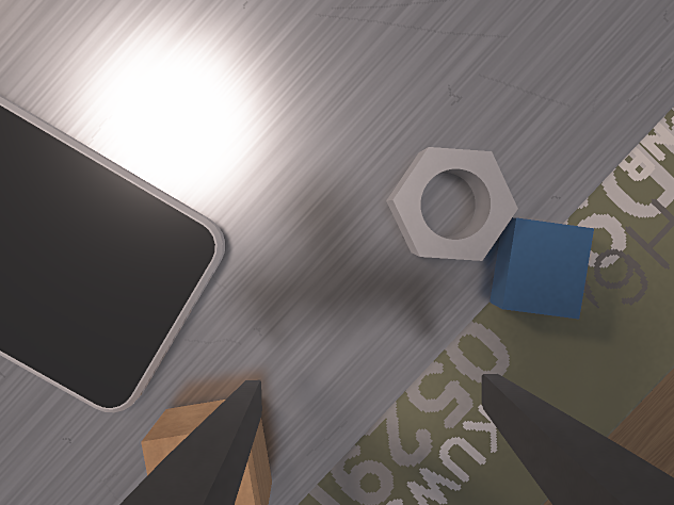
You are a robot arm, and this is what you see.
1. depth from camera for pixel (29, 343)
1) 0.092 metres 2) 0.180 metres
2)
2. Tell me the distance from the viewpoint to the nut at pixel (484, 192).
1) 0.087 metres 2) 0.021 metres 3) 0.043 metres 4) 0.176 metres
4)
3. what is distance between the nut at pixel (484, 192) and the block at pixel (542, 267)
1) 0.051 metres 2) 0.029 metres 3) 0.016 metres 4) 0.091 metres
2)
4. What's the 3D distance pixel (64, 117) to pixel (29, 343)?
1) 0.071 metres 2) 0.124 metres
1)
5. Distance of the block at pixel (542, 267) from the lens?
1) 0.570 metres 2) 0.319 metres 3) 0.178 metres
3)
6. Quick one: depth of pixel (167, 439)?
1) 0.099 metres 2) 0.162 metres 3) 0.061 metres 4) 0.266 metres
2)
